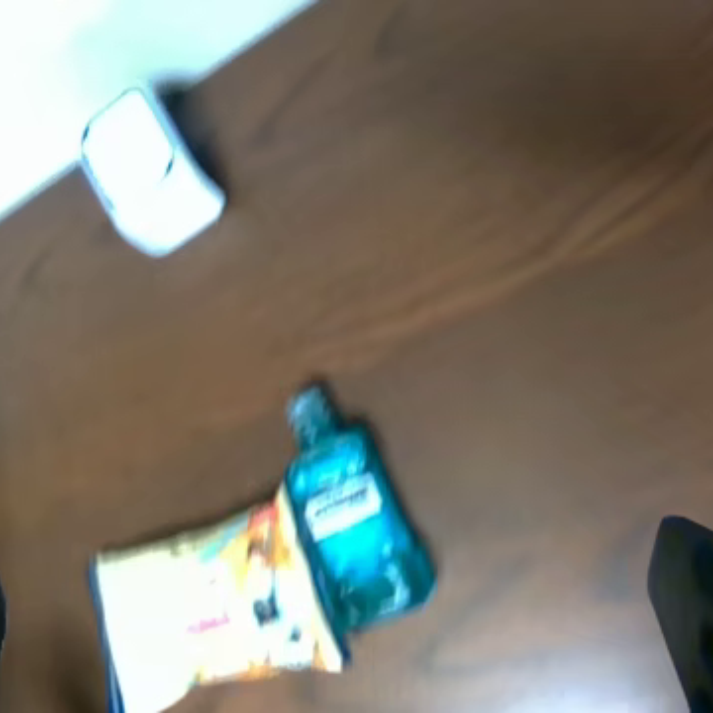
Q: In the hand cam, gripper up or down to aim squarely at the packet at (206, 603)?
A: down
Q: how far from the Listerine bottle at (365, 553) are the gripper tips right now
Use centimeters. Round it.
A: about 38 cm
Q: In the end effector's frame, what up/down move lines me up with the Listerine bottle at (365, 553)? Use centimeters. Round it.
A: down by 25 cm
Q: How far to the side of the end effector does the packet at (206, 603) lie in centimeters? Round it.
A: left by 8 cm
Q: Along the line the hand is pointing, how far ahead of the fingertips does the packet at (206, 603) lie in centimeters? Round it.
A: about 29 cm
